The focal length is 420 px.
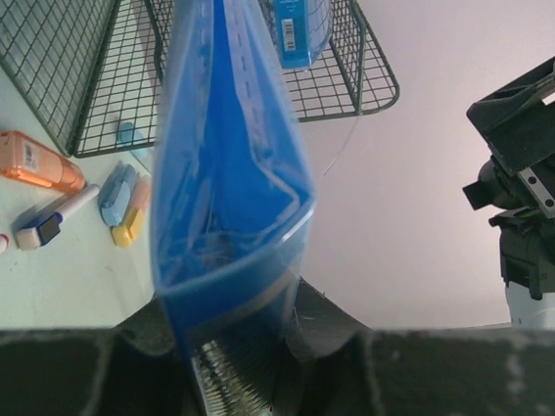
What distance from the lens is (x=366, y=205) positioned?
706 millimetres

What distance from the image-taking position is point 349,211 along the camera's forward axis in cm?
70.9

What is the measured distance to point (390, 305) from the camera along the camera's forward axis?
2.573ft

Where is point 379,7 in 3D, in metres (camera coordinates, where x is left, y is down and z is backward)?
(-0.141, -0.280, -0.591)

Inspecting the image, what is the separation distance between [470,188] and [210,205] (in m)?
0.42

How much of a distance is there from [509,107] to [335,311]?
29.0cm

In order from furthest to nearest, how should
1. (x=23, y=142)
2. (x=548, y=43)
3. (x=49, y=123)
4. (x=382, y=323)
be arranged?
1. (x=382, y=323)
2. (x=548, y=43)
3. (x=49, y=123)
4. (x=23, y=142)

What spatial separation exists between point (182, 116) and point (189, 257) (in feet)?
0.08

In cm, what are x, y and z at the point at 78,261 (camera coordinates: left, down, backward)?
(14.5, 3.9, -29.7)

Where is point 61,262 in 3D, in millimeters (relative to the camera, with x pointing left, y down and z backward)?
(145, 37, -273)

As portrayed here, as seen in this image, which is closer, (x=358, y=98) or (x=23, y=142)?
(x=23, y=142)

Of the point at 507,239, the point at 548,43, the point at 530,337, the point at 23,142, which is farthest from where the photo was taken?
the point at 548,43

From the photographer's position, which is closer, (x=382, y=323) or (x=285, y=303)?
(x=285, y=303)

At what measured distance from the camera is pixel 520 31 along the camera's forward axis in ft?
2.02

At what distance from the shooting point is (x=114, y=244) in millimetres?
365

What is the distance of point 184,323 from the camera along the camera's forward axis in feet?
0.23

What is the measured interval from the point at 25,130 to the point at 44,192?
0.04 m

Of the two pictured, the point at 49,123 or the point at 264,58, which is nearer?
the point at 264,58

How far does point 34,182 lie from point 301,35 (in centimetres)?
18.8

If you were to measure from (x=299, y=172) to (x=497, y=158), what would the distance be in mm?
304

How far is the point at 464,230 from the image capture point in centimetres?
73.2

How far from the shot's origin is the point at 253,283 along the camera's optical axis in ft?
0.24

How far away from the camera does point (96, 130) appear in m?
0.36
